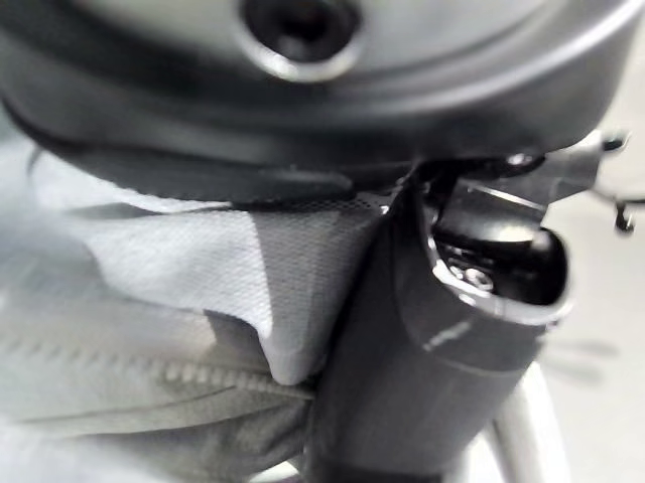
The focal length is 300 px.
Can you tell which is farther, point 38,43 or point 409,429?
point 409,429

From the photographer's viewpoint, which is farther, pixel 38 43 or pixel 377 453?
pixel 377 453

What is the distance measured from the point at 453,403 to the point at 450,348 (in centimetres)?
1.5

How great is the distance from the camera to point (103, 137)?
59 mm

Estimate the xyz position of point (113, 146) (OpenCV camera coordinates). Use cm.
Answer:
(-4.4, -2.1, 6.0)

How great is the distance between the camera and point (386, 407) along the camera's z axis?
0.070m

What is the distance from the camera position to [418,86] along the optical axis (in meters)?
0.050

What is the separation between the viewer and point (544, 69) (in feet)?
0.158

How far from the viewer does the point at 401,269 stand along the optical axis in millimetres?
62

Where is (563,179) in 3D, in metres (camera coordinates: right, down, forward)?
(0.048, -0.016, 0.064)

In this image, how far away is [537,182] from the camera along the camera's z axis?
6.2 cm

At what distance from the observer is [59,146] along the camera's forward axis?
0.061 m

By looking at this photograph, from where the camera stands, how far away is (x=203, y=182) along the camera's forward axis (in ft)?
0.221

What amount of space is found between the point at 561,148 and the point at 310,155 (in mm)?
52

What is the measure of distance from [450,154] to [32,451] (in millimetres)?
141

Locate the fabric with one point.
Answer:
[151, 292]

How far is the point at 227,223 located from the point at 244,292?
1.6 cm
